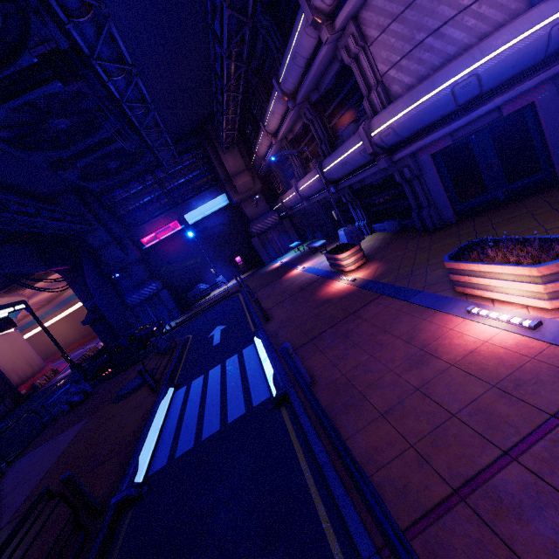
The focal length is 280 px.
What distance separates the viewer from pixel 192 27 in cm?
1286

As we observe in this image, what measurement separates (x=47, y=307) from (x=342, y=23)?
72236mm

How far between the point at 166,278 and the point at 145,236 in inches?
178

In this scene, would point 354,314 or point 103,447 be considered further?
point 103,447

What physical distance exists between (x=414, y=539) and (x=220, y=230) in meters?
28.0

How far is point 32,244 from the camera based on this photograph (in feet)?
66.4

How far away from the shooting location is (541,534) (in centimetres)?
238

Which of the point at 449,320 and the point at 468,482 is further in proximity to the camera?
the point at 449,320

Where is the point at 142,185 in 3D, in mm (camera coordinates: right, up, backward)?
(-11524, 7916, -23562)

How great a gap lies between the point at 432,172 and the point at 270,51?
11.8 m

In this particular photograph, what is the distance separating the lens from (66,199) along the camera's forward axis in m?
21.0

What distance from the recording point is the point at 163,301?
81.3 feet

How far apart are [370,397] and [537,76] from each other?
9225 mm

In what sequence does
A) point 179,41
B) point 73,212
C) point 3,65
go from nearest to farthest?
point 3,65, point 179,41, point 73,212

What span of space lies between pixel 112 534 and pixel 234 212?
26.3m

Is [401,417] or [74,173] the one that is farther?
[74,173]

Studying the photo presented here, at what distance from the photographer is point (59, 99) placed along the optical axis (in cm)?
1173

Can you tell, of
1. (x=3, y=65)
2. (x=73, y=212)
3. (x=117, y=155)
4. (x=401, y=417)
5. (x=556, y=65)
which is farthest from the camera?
(x=73, y=212)

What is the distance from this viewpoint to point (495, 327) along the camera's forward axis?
4711mm

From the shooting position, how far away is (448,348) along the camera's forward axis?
4.84m

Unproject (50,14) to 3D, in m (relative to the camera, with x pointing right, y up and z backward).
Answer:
(-6.78, 7.84, -8.27)

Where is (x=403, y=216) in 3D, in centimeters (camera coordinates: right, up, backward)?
(571, 291, -1283)

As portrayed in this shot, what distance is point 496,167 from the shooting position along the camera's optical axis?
916 cm
